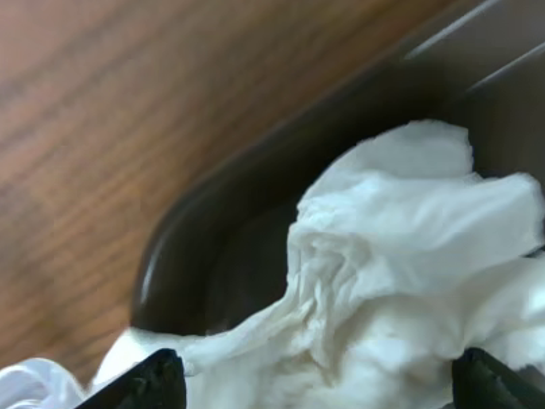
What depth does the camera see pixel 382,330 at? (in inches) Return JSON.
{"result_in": 3.7}
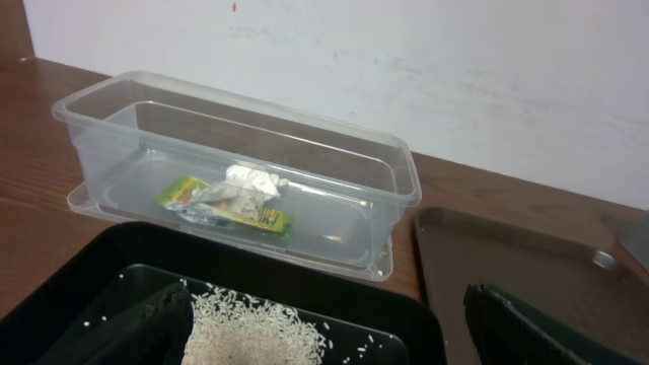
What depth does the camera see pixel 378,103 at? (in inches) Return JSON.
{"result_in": 23.0}
